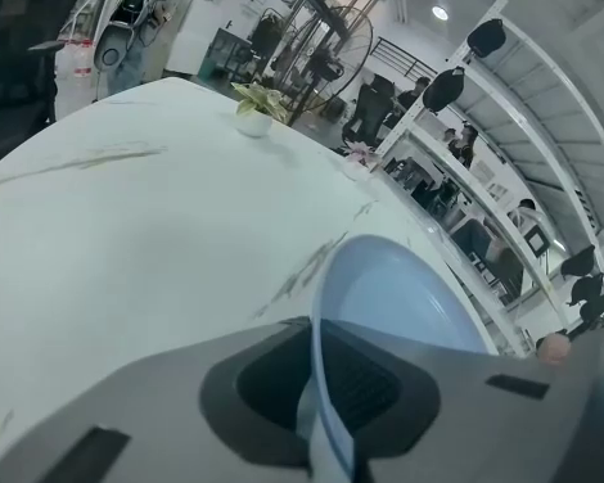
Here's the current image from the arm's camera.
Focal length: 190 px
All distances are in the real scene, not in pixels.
### distance from pixel column 351, row 121 to pixel column 195, row 149? A rough figure will do. Say it as you would aloud.
two thousand two hundred sixty-three millimetres

### Tell me the distance from the viewpoint to pixel column 188, row 121. A rough figure will do. Say it as you would aloud.
two hundred seventeen millimetres

### Between pixel column 258, row 161 and pixel column 306, row 263, which is at greater depth?
pixel column 258, row 161

### Find the depth of pixel column 184, row 71. A rough figure will do. Say it as you would aloud.
one thousand eight hundred forty-six millimetres

### How much distance lies between pixel column 258, row 161 and pixel column 306, row 263, point to point? A rough figure will do. Say it as you would aloud.
one hundred sixty millimetres

### how far away is pixel column 188, row 121 from pixel column 184, row 71
A rough figure will do. Say it as you would aloud.
three thousand forty-four millimetres

### does pixel column 255, row 192 exceed 100 millimetres in distance from the camera
(yes/no)
yes

